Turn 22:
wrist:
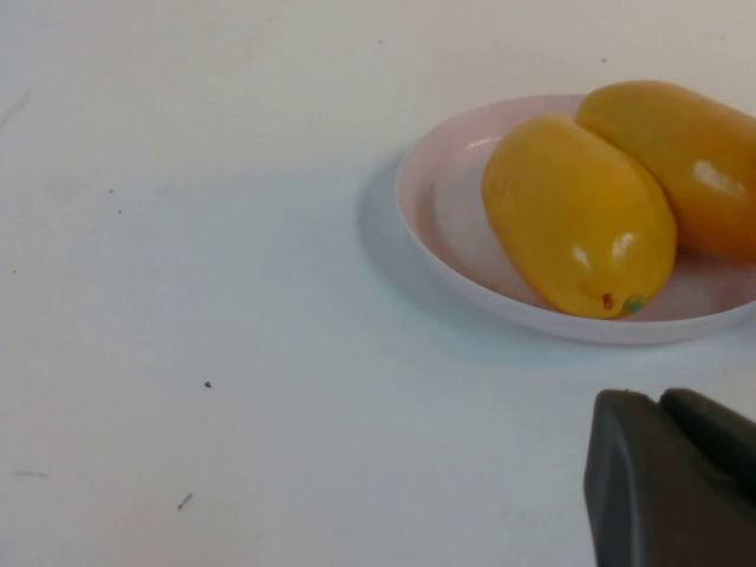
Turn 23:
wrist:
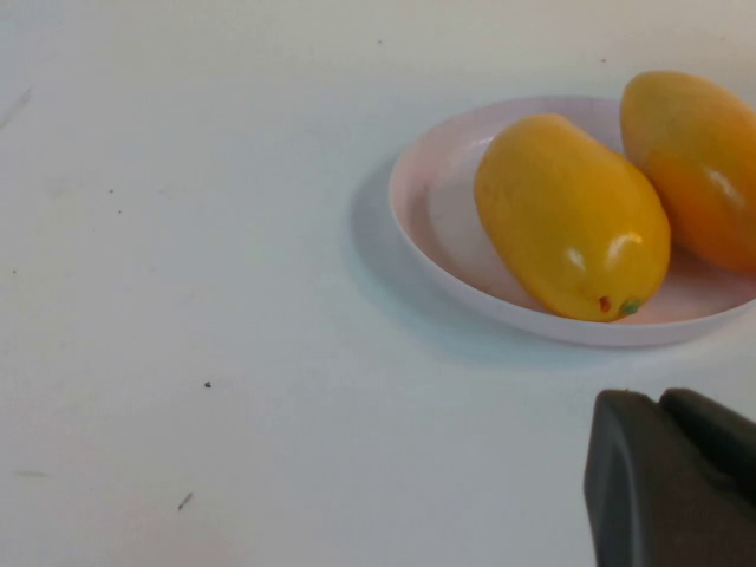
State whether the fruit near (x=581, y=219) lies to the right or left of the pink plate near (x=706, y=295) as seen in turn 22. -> left
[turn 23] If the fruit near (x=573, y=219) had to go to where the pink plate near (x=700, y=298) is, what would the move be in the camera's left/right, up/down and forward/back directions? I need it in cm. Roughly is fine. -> right 6 centimetres / down 3 centimetres / forward 3 centimetres
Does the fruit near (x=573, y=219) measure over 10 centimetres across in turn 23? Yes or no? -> no
